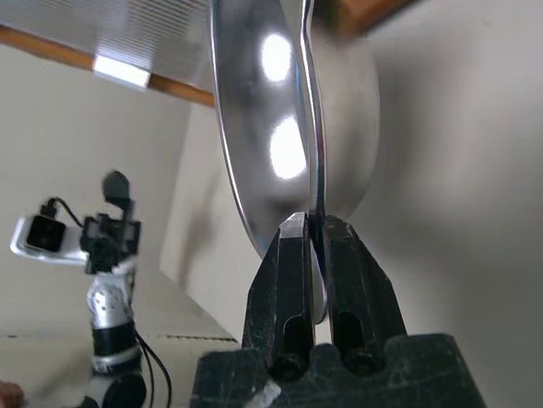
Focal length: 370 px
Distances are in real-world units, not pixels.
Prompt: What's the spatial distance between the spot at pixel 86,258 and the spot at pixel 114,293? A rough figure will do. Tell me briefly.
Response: Around 0.07 m.

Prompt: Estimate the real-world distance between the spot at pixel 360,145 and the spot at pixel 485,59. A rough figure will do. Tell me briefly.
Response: ~0.11 m

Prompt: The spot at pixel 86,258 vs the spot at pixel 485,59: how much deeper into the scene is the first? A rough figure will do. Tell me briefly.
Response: Around 0.27 m, I think.

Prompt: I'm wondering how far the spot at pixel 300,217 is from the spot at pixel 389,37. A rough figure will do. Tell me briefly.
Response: They're about 0.19 m apart.

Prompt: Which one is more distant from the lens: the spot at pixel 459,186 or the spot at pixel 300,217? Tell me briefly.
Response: The spot at pixel 459,186 is the more distant one.

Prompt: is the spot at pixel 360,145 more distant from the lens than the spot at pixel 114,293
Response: No

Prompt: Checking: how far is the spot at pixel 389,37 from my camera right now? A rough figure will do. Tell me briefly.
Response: Maybe 0.23 m.

